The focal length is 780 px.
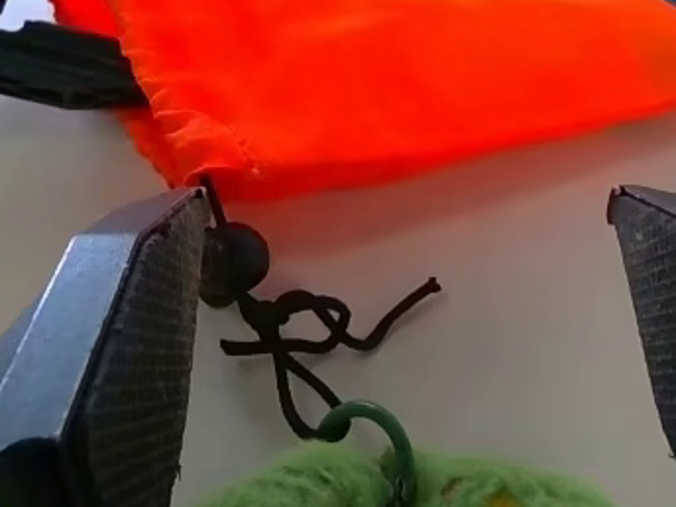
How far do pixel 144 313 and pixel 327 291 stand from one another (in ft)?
0.44

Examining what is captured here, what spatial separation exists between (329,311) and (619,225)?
106 mm

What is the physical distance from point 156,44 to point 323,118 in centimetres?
5.4

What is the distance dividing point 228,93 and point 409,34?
0.226ft

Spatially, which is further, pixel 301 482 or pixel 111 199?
pixel 111 199

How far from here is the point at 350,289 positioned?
0.690ft

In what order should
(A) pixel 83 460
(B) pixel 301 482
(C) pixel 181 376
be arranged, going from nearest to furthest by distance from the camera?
1. (A) pixel 83 460
2. (C) pixel 181 376
3. (B) pixel 301 482

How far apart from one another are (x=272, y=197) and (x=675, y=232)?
0.471 feet

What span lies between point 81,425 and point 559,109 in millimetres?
217

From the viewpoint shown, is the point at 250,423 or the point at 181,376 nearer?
the point at 181,376

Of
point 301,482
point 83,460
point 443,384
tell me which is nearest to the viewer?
point 83,460

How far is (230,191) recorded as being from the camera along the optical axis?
0.21 meters

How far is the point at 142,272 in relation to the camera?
0.251 feet

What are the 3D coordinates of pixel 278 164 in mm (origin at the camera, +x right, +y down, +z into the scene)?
(-16, -24, 208)

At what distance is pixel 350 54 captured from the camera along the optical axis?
9.50 inches

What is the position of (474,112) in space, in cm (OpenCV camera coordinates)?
(4.3, -4.4, 24.1)

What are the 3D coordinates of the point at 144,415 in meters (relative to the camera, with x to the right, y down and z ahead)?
(-0.018, 0.015, 0.075)

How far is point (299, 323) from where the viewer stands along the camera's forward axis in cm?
19.9

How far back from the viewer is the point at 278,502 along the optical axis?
0.445 feet

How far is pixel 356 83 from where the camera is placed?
235 mm

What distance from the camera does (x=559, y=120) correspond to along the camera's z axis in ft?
0.81

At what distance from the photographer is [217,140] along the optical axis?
203 mm

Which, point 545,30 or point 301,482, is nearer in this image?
point 301,482
